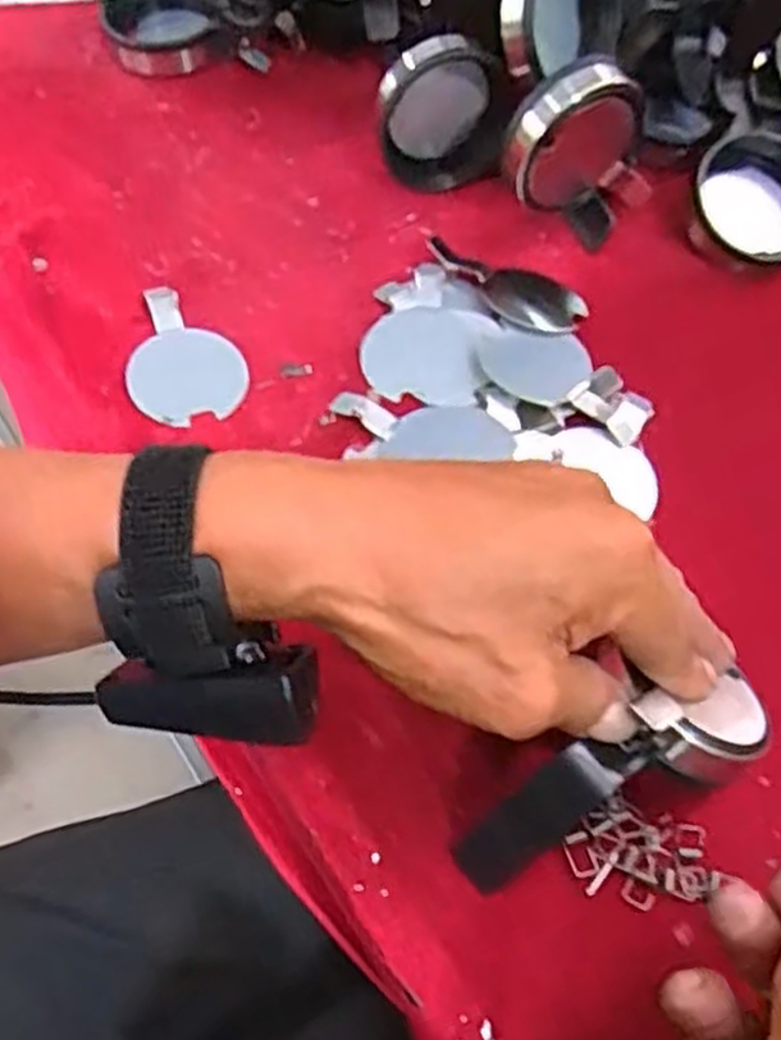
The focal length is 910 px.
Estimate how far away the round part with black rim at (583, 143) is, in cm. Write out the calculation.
Edge pixels: (590, 58), (590, 251)
True size: about 9.5 cm
Size in the image = 251 - 58 = 193 px
Depth = focal length * true size / size in the image = 910 * 9.5 / 193 = 44.8 cm
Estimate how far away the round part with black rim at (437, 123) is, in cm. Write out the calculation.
Edge pixels: (444, 34), (444, 192)
True size: about 8.0 cm
Size in the image = 192 - 34 = 158 px
Depth = focal length * true size / size in the image = 910 * 8.0 / 158 = 46.1 cm
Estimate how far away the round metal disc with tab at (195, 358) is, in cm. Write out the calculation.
Edge pixels: (171, 289), (171, 428)
True size: about 6.5 cm
Size in the image = 428 - 289 = 139 px
Depth = focal length * true size / size in the image = 910 * 6.5 / 139 = 42.6 cm
